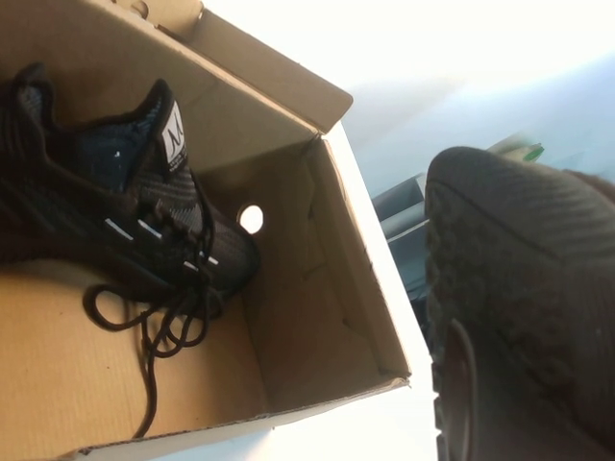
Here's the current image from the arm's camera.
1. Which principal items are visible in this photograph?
A black shoe with laces, an open cardboard box, and a dark textured object
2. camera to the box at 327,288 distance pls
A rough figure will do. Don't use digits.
Four hundred fifty-four millimetres.
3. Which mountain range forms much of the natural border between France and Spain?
The Pyrenees form much of the natural border between France and Spain.
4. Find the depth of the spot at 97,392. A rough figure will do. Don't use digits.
Three hundred thirty-eight millimetres.
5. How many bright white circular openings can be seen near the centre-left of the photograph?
There is one bright white circular opening.
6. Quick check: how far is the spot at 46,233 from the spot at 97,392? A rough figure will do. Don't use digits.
Ninety-eight millimetres.
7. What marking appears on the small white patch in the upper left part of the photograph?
The white patch bears a dark, angular marking that resembles a letter.
